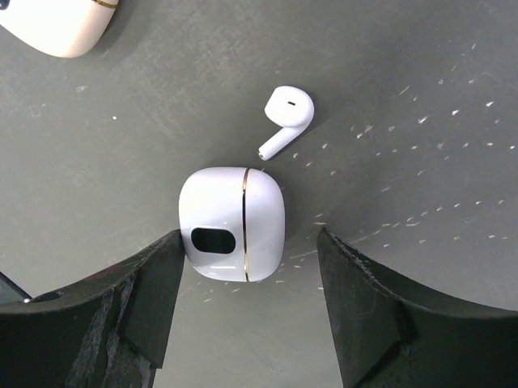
Is the tool tip closer to the white earbud at x=290, y=108 or the charging case at x=231, y=208?
(A) the white earbud
(B) the charging case
B
